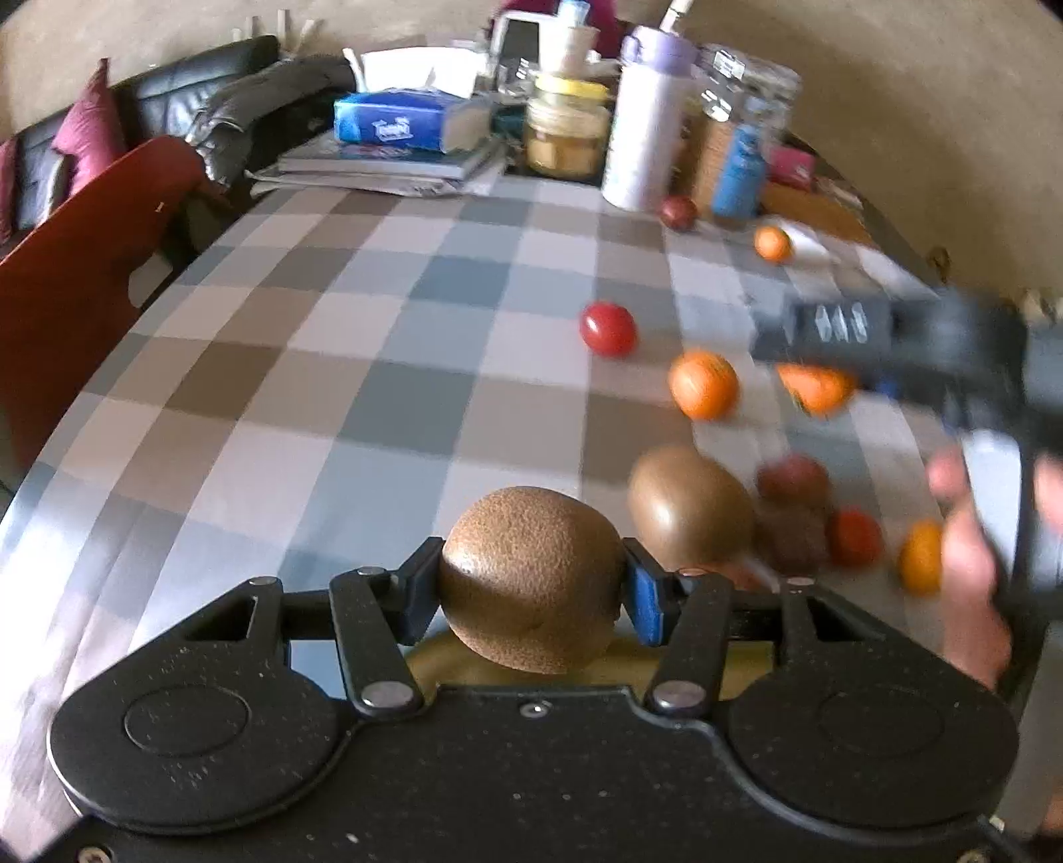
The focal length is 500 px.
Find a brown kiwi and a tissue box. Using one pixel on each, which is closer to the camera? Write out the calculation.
Brown kiwi: at (533, 564), depth ≈ 12.0 cm
Tissue box: at (440, 121), depth ≈ 45.3 cm
Comparison: 12.0 < 45.3
Answer: brown kiwi
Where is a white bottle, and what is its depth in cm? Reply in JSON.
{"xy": [655, 82], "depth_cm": 36.5}
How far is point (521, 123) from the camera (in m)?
0.58
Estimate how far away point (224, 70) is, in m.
1.06
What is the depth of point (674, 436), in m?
0.28
